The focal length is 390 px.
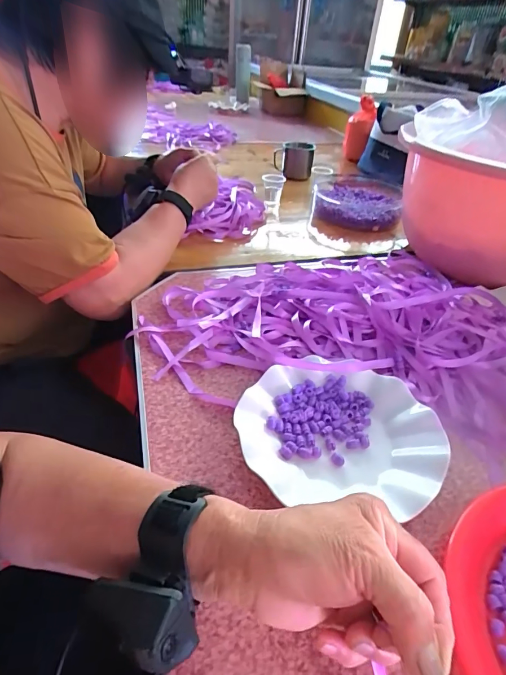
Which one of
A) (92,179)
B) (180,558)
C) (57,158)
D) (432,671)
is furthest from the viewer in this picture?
(92,179)

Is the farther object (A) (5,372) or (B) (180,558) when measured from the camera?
(A) (5,372)

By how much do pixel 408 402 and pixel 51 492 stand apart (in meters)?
0.32

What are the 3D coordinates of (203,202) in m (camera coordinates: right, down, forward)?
(-0.083, -0.229, 0.674)

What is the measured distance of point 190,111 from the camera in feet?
5.79

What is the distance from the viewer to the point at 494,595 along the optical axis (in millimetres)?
267

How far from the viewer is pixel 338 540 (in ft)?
0.67

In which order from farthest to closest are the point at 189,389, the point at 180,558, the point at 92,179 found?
the point at 92,179 → the point at 189,389 → the point at 180,558

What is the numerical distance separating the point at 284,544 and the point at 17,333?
0.56 m

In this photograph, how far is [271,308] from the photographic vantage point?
0.51 metres

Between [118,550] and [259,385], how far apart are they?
19.7 cm

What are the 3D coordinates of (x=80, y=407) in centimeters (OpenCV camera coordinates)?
(-28.2, 11.5, 65.0)

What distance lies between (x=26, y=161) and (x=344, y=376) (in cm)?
42.5

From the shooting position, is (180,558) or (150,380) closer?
(180,558)

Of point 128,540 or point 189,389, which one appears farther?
point 189,389

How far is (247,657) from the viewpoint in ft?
0.79

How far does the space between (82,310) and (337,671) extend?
0.47m

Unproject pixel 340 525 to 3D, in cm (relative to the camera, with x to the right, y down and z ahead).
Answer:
(4.7, 10.2, 21.1)

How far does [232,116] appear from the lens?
171.4 cm

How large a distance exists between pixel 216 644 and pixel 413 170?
2.346 ft

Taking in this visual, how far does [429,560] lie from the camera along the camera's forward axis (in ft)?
0.70

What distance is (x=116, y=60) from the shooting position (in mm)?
631

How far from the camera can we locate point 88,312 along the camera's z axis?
20.81 inches
